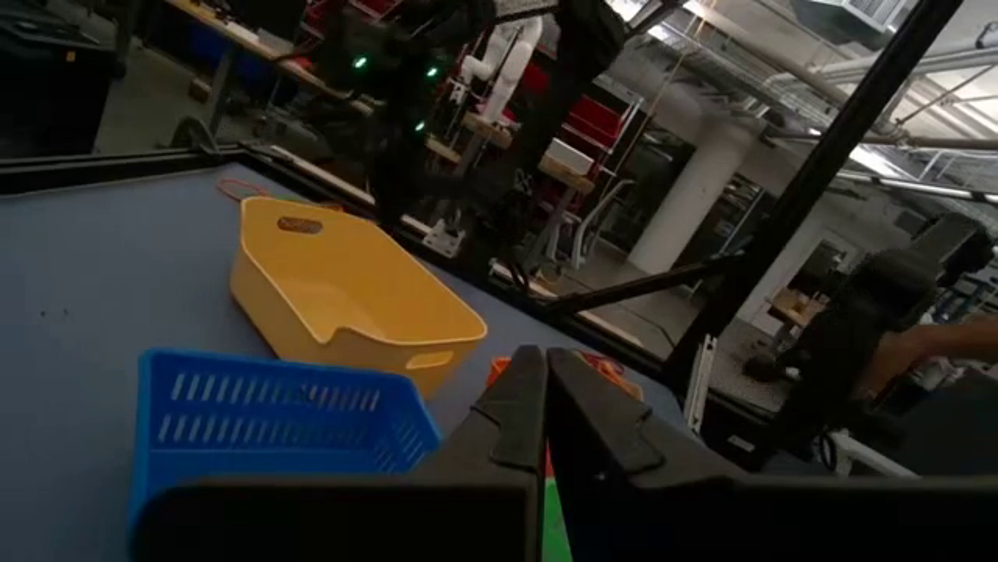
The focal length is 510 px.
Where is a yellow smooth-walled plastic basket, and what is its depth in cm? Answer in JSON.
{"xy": [345, 303], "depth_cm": 50.5}
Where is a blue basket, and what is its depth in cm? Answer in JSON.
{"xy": [240, 416], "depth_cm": 29.0}
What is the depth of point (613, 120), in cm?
402.9
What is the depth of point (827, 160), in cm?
69.3
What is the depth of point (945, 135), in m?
3.751
